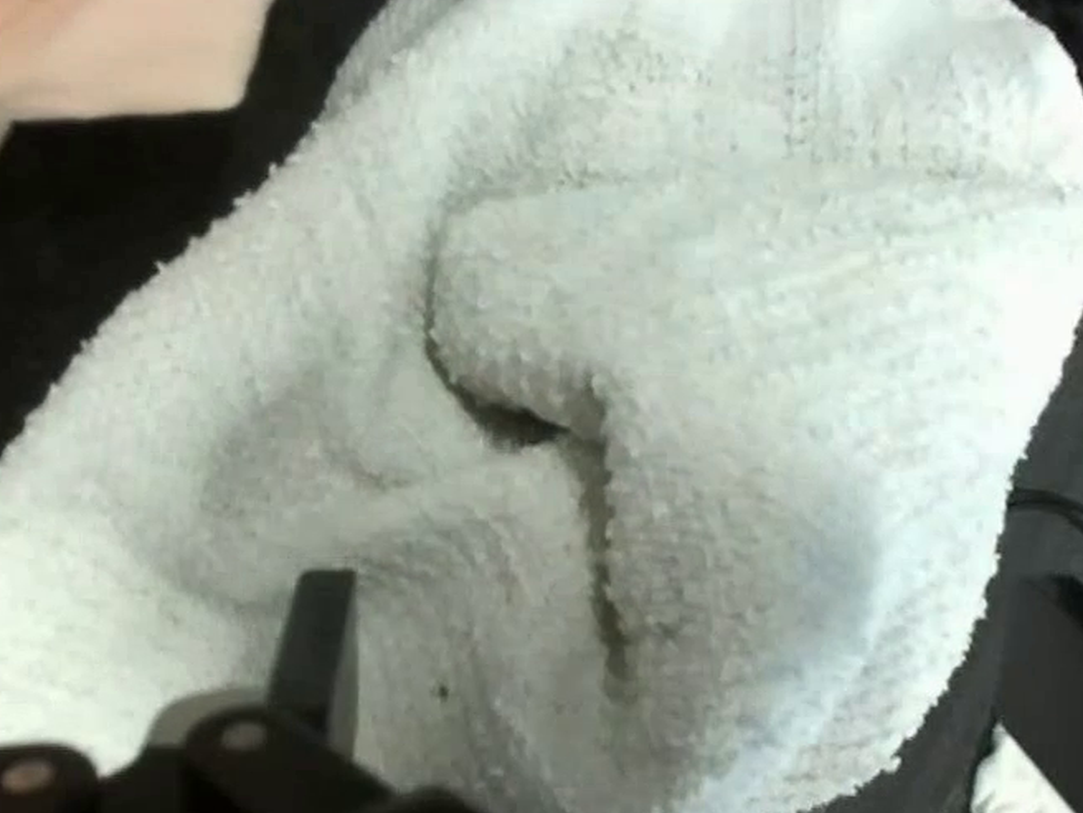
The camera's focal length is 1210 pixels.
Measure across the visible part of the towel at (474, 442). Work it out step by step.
Physical span: about 13.4 cm
Edges: (206, 237), (893, 762)
Apparent span = sqrt((893 - 206)^2 + (762 - 237)^2) = 865 px
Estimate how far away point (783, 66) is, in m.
0.20
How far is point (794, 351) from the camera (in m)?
0.17
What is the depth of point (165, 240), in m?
0.21
